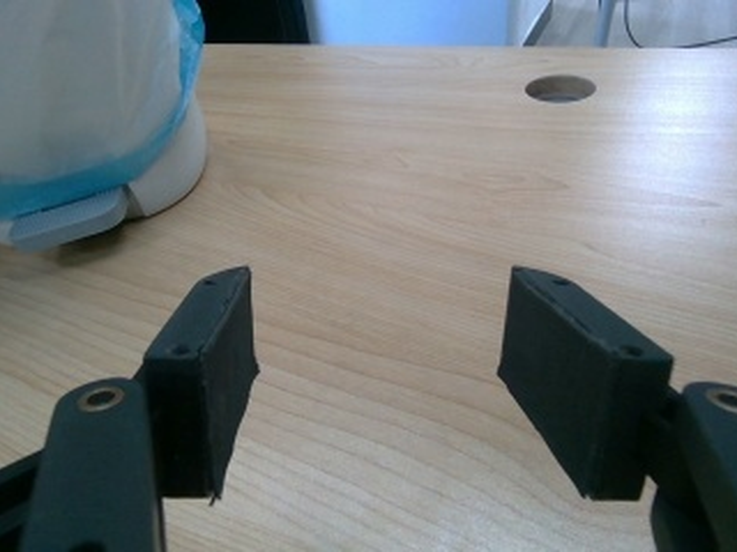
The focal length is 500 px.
Input: For this image, determine the depth of point (x=127, y=527).
a. 5 centimetres
b. 7 centimetres
Output: a
Input: distance camera point (x=49, y=31)
a. 23 centimetres
b. 10 centimetres
Output: a
Input: In three-dimensional space, how far apart are point (x=79, y=139) and point (x=31, y=334)?
a. 23 centimetres
b. 16 centimetres
c. 11 centimetres
d. 34 centimetres
Output: c
Input: Looking at this photo, would you say point (x=397, y=49) is nearer to the camera than point (x=42, y=146)?
a. Yes
b. No
Output: b
Input: Given point (x=31, y=334) and point (x=528, y=364), return the one farther from the camera.
a. point (x=528, y=364)
b. point (x=31, y=334)
Output: b
Input: How far from the camera would you say point (x=79, y=139) is?
a. 46 centimetres
b. 133 centimetres
c. 78 centimetres
d. 27 centimetres
Output: d
